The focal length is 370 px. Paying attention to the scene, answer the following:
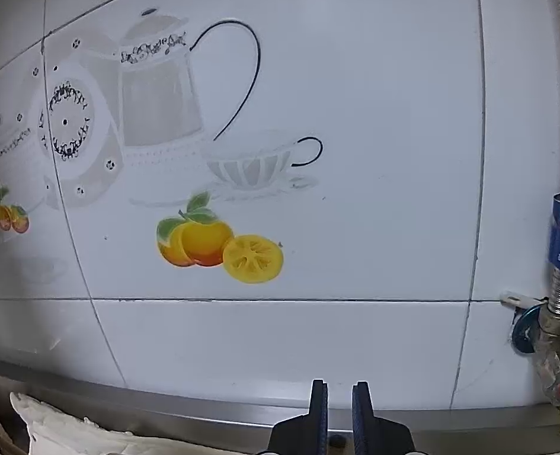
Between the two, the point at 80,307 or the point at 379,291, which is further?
the point at 80,307

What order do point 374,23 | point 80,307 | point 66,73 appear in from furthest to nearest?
point 80,307 > point 66,73 > point 374,23

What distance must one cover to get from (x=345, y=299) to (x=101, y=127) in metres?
0.23

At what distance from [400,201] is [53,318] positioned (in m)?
0.37

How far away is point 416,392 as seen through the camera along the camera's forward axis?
0.27 m

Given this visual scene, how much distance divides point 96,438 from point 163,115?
0.33 m

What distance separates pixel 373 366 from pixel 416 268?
9.2 cm

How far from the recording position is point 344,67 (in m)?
0.20

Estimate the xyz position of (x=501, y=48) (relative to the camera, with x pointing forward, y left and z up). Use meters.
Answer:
(0.174, -0.126, 0.118)

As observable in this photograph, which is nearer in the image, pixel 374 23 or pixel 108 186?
pixel 374 23

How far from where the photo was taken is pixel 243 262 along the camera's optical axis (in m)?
0.26

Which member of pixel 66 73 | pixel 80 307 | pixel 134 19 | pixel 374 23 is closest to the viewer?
pixel 374 23

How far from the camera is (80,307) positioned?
1.060 feet

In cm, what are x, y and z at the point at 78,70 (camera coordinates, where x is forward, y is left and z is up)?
(24.4, 16.5, 13.4)

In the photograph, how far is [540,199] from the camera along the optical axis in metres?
0.20

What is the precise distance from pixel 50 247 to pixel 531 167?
1.325 ft

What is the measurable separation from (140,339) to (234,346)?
0.326 feet

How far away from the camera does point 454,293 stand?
9.08 inches

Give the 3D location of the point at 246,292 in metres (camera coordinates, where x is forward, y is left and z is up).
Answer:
(0.271, 0.026, -0.048)

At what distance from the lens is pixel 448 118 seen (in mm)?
198

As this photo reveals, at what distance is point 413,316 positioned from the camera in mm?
244

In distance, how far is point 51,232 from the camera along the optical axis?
302 millimetres
